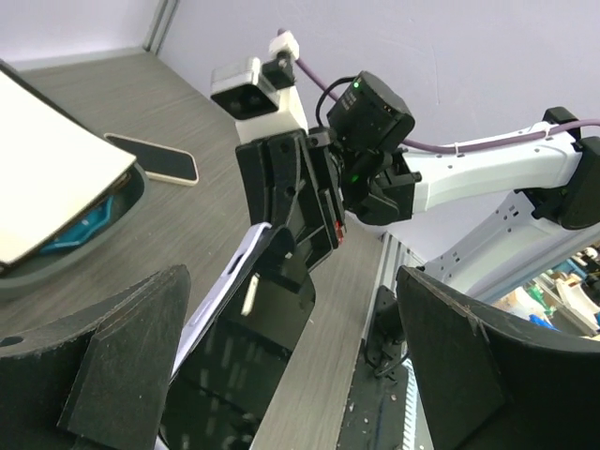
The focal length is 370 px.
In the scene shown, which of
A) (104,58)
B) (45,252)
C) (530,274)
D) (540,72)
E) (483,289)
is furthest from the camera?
(483,289)

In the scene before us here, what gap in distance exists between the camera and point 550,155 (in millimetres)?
381

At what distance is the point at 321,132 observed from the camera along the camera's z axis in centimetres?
28.0

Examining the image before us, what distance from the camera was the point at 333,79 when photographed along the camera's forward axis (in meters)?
0.79

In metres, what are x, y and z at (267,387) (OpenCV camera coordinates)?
(-0.018, 0.087, 0.200)

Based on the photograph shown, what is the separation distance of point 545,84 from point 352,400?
65.6 centimetres

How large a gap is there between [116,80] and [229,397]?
70.9 cm

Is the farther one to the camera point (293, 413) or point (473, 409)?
point (293, 413)

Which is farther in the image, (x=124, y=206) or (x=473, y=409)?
(x=124, y=206)

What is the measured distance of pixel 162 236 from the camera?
0.53 metres

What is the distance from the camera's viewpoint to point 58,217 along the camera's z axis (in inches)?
15.19

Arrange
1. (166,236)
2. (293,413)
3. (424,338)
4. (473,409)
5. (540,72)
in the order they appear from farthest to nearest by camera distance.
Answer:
(540,72) > (166,236) > (293,413) > (424,338) > (473,409)

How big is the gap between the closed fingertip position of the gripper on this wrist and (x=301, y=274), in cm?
10.7

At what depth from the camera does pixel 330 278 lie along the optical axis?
0.69m

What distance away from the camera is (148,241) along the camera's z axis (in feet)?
1.67

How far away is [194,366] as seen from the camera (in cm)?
16.3

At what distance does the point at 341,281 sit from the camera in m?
0.70

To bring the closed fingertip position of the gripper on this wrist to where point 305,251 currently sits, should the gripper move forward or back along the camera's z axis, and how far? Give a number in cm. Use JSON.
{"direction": "forward", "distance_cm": 13.8}

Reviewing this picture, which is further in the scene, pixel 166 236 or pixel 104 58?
pixel 104 58

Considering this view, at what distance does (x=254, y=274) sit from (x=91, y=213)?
35.3 centimetres

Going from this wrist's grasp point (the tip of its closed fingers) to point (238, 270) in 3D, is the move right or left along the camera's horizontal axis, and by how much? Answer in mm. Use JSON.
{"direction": "left", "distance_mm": 31}

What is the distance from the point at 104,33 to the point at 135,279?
0.55 m

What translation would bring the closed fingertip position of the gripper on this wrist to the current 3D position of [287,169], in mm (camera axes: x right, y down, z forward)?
(-7, -60, 119)

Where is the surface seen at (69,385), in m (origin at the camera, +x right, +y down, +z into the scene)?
(-0.044, 0.030, 0.070)

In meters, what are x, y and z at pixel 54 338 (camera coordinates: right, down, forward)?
(-0.049, 0.022, 0.073)

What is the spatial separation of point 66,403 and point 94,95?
697 millimetres

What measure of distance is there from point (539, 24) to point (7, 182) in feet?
2.71
